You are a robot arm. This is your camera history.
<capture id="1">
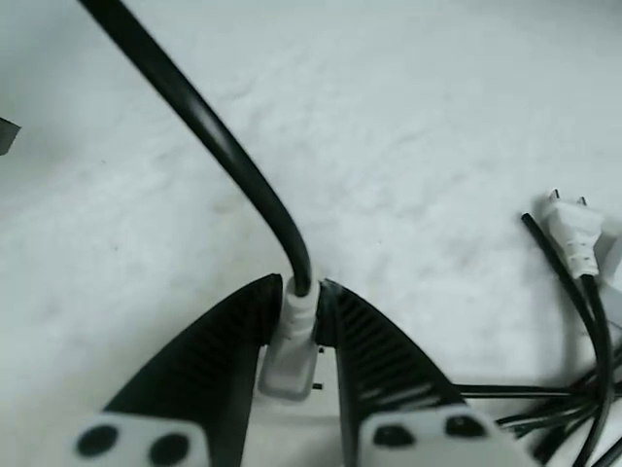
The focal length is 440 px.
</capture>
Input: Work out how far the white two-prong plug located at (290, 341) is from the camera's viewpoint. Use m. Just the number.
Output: 0.121
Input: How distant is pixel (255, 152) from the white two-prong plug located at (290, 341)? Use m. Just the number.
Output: 0.133
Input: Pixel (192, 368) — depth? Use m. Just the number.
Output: 0.093
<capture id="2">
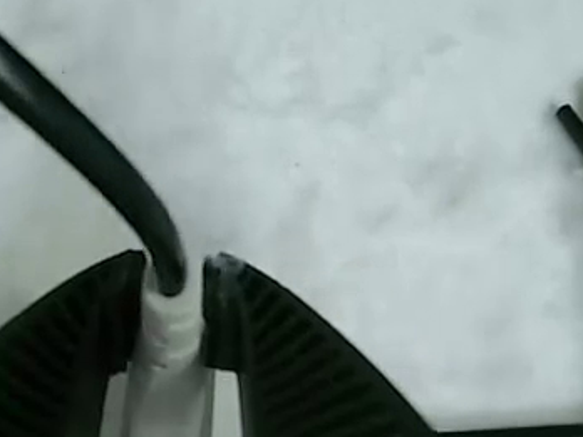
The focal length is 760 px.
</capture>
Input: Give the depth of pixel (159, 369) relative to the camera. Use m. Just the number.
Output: 0.122
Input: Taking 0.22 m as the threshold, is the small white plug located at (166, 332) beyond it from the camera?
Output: No.
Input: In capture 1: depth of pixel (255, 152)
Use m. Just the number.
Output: 0.232
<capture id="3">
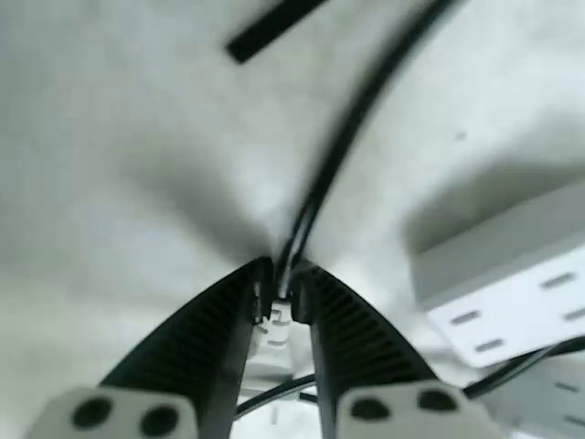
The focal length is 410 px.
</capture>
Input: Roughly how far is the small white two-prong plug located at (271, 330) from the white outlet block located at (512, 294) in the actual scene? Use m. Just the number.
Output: 0.067
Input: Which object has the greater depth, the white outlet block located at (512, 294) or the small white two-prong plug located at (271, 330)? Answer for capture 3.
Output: small white two-prong plug
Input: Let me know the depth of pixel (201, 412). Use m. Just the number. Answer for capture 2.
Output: 0.128
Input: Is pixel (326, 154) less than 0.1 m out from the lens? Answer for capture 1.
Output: No.
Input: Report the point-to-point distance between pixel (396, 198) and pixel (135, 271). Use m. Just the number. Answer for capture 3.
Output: 0.078
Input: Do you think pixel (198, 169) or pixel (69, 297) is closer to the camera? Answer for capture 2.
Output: pixel (69, 297)
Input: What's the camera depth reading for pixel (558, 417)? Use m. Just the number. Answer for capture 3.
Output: 0.140
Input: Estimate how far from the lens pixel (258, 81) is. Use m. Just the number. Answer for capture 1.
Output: 0.266
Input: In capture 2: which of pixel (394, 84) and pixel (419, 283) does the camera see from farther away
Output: pixel (394, 84)
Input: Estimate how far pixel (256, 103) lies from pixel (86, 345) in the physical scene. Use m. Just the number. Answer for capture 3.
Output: 0.105
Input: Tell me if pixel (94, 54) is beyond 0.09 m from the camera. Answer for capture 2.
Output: Yes.
